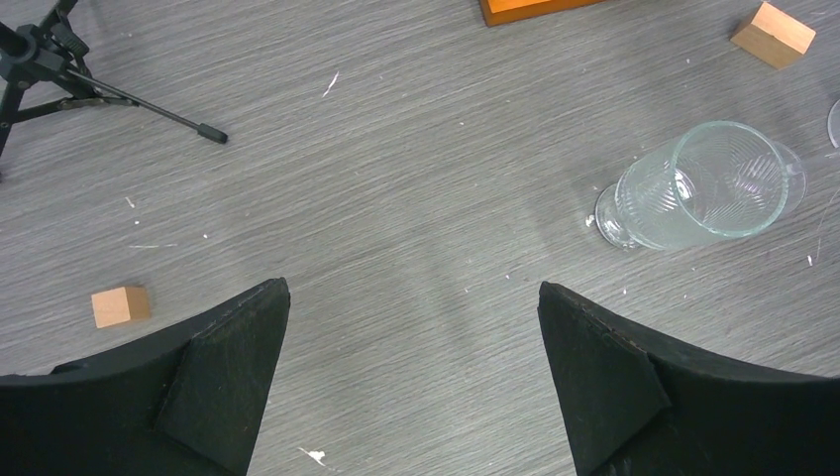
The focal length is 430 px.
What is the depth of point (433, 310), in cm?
33.3
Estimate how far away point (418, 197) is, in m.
0.346
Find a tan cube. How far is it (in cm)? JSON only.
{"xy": [121, 304], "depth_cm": 30.2}
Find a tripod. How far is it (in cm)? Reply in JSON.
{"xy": [45, 50], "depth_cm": 28.1}
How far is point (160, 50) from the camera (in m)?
0.357
